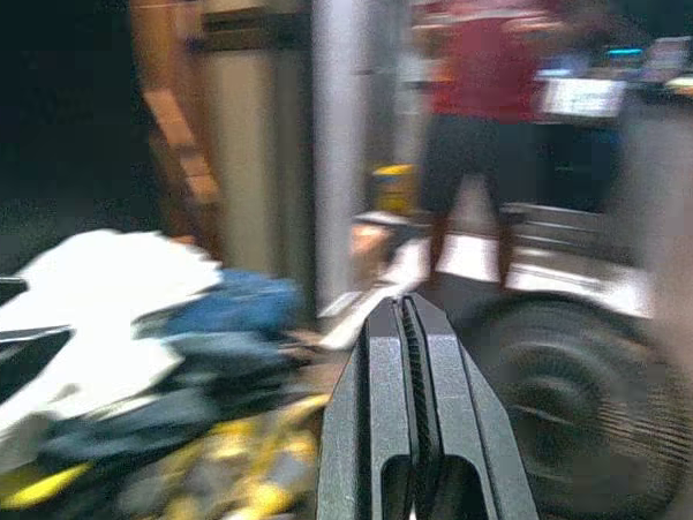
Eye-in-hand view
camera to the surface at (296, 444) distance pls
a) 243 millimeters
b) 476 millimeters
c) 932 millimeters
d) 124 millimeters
b
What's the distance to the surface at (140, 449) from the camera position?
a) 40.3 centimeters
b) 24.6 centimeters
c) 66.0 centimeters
a
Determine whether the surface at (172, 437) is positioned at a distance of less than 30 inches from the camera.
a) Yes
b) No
a
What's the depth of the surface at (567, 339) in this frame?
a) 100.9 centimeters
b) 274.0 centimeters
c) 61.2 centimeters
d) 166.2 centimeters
c
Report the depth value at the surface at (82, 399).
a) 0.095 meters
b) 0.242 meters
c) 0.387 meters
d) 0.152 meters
c
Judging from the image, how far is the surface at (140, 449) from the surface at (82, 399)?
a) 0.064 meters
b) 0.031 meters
a
